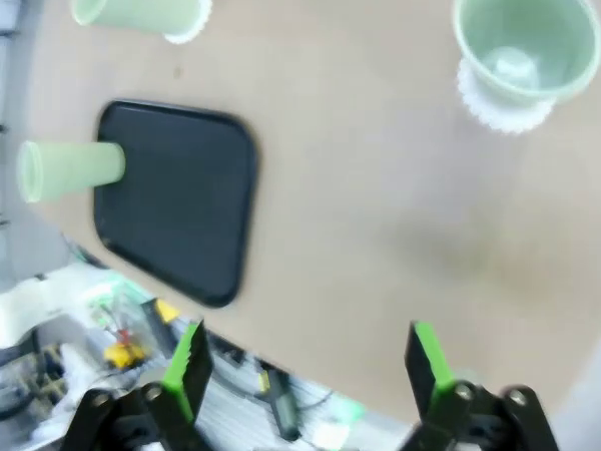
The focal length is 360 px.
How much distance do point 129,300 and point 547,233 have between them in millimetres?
876

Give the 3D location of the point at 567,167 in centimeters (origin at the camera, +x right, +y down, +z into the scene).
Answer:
(24.9, -5.6, 27.3)

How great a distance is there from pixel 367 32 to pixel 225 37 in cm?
18.2

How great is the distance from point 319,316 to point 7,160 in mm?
3858

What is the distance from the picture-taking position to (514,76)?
0.921 ft

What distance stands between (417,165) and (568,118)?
16.2cm

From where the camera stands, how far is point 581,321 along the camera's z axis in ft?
0.927

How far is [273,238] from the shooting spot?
43.1 cm

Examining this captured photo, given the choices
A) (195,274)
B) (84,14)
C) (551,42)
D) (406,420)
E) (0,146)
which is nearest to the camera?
(551,42)

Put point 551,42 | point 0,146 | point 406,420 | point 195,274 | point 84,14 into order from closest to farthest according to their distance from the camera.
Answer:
point 551,42
point 84,14
point 406,420
point 195,274
point 0,146

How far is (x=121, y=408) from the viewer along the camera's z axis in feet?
0.289

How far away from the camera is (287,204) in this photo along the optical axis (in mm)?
414

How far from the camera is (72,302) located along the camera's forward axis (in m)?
0.767

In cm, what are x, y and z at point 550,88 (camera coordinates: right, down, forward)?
(21.6, -12.0, 24.7)

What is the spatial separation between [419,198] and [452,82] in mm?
120

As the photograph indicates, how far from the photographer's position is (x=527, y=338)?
313 mm

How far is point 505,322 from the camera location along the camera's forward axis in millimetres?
323

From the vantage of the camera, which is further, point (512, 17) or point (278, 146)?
point (278, 146)

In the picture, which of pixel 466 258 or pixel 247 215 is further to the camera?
pixel 247 215

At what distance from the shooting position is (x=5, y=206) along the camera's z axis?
9.708ft

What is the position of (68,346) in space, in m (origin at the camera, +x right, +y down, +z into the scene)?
(-0.799, 0.409, 1.024)

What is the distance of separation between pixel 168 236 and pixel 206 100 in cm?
20.5

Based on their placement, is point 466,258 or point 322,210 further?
point 322,210
